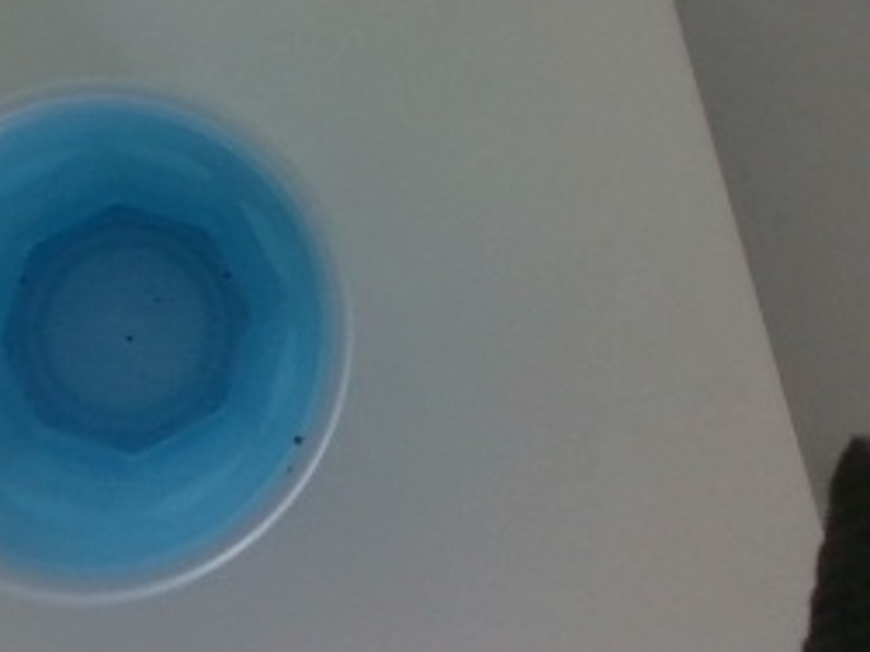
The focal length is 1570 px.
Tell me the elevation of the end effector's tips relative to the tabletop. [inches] 7.5 inches
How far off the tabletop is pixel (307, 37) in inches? 0.0 inches
